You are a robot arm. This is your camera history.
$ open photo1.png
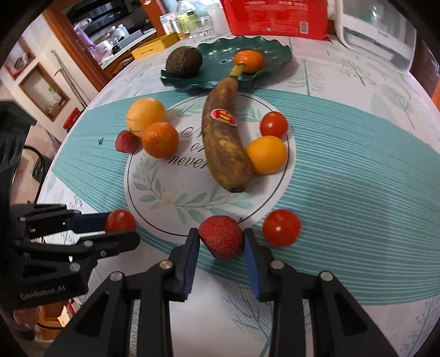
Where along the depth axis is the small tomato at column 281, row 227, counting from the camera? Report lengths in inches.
4.1 inches.
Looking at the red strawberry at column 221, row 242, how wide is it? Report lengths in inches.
1.0 inches.
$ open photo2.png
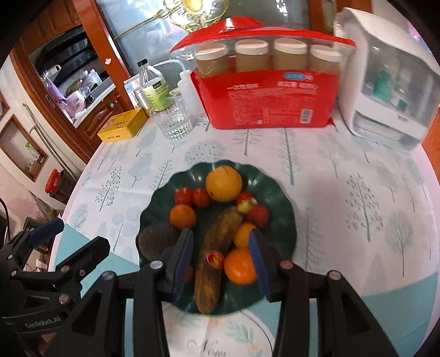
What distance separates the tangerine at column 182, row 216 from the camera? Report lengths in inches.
9.1 inches.
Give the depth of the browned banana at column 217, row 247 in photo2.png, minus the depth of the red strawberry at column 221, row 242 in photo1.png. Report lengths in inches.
3.7 inches.
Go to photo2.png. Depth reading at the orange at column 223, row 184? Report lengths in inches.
9.2 inches.
